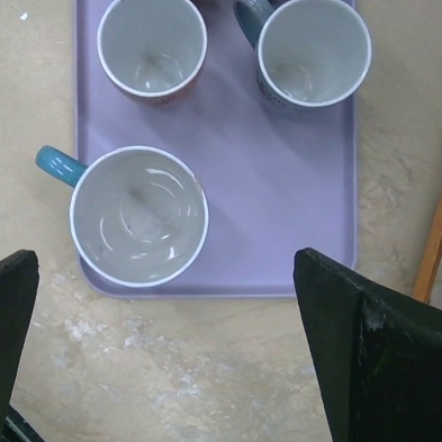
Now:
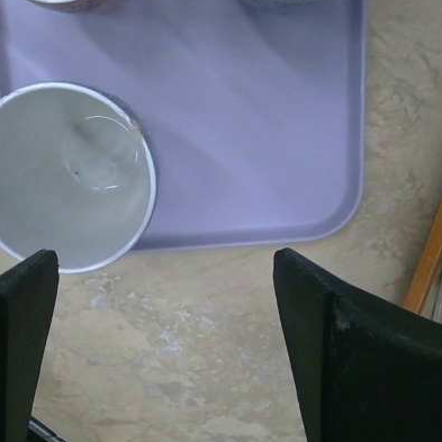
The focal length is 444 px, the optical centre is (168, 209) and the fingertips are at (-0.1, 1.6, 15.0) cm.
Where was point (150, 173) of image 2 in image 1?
[205, 215]
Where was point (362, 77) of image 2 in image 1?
[354, 169]
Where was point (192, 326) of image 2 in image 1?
[211, 371]
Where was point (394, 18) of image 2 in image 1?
[377, 130]
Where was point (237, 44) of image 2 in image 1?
[261, 141]
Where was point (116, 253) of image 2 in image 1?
[163, 279]
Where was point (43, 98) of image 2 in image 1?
[130, 159]
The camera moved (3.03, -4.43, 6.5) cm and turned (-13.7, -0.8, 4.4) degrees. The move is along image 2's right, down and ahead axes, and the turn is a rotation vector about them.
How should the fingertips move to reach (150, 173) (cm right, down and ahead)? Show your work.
In image 1: (205, 215)
Lens distortion: small
Corrected for the turn = (205, 215) rotated by (13.7, 0.8, -4.4) degrees = (209, 104)
Disparity in y = 104 - 173 = -69 px
Pixels from centre = 104 - 209 = -105 px
Depth = (focal length · move down - pixels from centre · move ahead) / disparity = (444 · (-4.43) - (-105) · 6.5) / (-69) = (-1966.92 - (-682.5)) / (-69) = -1284.42 / (-69) = 18.6 cm
Right of the camera = (x - centre x) · depth / focal length = (150 - 168) · 18.6 / 444 = -0.8 cm
Down from the camera = (y - centre y) · depth / focal length = (173 - 209) · 18.6 / 444 = -1.5 cm
From the fingertips = (right, down, depth) - fingertips = (-0.8, -1.5, 18.6) - (-0.1, 1.6, 15.0) = (-0.7, -3.1, 3.6) cm
Between the fingers? no
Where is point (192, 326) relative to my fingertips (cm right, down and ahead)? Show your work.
In image 1: (211, 371)
Lens distortion: small
Corrected for the turn = (211, 371) rotated by (13.7, 0.8, -4.4) degrees = (223, 255)
Disparity in y = 255 - 326 = -71 px
Pixels from centre = 255 - 209 = 46 px
Depth = (focal length · move down - pixels from centre · move ahead) / disparity = (444 · (-4.43) - 46 · 6.5) / (-71) = (-1966.92 - 299) / (-71) = -2265.92 / (-71) = 31.9 cm
Right of the camera = (x - centre x) · depth / focal length = (192 - 168) · 31.9 / 444 = 1.7 cm
Down from the camera = (y - centre y) · depth / focal length = (326 - 209) · 31.9 / 444 = 8.4 cm
From the fingertips = (right, down, depth) - fingertips = (1.7, 8.4, 31.9) - (-0.1, 1.6, 15.0) = (1.8, 6.8, 16.9) cm
Between the fingers? no
